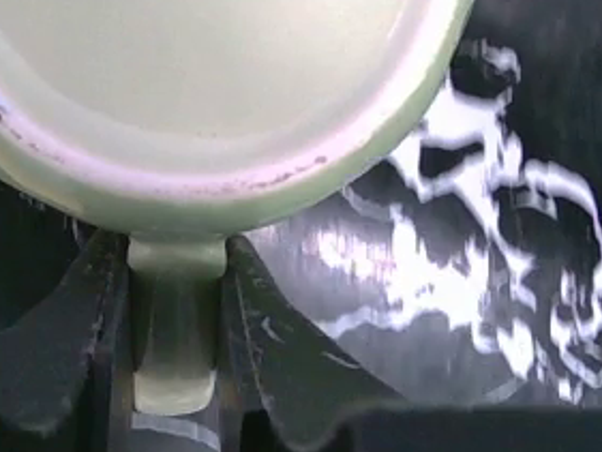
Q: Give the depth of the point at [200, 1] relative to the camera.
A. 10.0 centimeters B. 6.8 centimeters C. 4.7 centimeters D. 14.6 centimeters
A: A
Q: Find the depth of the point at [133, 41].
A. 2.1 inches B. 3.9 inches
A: B
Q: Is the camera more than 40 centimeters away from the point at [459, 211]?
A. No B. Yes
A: A
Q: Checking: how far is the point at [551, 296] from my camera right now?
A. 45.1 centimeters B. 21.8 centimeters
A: B
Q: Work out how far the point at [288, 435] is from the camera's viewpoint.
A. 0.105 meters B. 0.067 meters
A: B
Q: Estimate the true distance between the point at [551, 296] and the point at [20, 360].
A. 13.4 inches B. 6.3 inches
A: B
